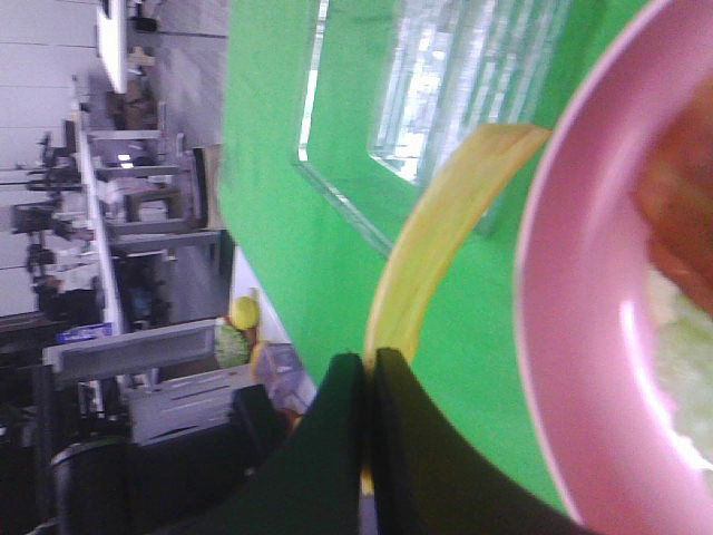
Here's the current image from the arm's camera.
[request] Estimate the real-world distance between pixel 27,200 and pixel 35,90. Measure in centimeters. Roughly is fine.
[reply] Estimated: 87 centimeters.
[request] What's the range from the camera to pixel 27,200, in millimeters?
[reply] Depth: 4479 millimeters.
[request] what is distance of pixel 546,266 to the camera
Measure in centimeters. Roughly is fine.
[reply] Close to 20 centimeters.
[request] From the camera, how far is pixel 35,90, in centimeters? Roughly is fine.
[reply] Maybe 420 centimeters.
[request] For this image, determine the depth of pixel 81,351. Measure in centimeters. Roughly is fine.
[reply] I'd say 142 centimeters.
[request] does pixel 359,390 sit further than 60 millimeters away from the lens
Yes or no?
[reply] Yes
